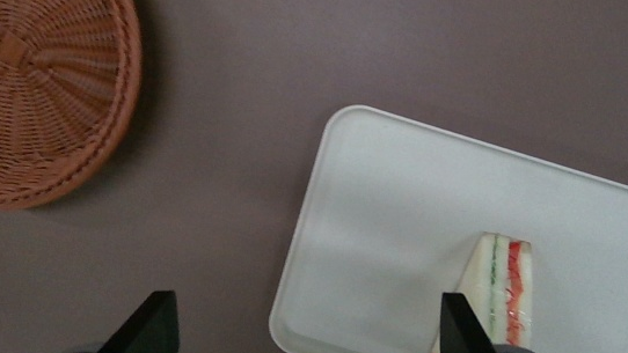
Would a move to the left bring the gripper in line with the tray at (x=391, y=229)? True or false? False
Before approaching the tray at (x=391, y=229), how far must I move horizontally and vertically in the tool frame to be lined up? Aligning the claw with the tray at (x=391, y=229) in gripper coordinates takes 5.8 centimeters right and 6.8 centimeters down.
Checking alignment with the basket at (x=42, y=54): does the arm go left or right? For the basket, it's left.
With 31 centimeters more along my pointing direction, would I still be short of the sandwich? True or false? False
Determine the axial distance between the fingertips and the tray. Looks like 27.3 centimeters.
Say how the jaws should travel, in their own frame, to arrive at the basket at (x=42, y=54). Shift 28.0 centimeters left, 10.2 centimeters up and 29.0 centimeters forward.
